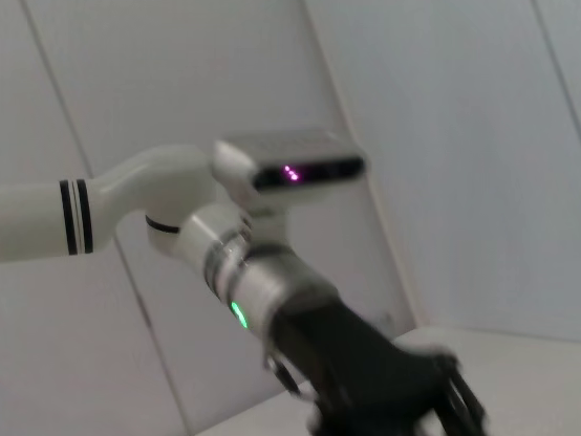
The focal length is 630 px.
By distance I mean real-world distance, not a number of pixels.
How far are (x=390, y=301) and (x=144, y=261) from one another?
0.401 m

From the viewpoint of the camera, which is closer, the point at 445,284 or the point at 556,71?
the point at 556,71

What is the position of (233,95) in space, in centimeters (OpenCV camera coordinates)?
(-8.4, -18.0, 93.9)

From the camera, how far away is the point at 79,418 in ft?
2.744

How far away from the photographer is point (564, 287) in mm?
778

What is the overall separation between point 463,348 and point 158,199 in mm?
518

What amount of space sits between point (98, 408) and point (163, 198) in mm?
427

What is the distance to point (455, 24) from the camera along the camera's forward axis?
78.7 centimetres

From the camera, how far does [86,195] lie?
1.717ft

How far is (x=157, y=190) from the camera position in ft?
1.781

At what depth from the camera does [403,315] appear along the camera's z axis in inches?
40.82

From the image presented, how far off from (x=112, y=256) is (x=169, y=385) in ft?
0.643

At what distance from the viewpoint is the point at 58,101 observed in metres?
0.838

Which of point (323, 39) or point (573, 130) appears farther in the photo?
point (323, 39)

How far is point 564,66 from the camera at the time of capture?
68.2 centimetres

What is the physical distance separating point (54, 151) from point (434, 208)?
0.529 meters

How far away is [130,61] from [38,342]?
391 mm

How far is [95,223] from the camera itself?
0.524 m

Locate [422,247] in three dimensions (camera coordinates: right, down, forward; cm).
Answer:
(20.4, 4.6, 97.8)

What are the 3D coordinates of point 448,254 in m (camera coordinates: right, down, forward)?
(0.232, 0.053, 0.932)
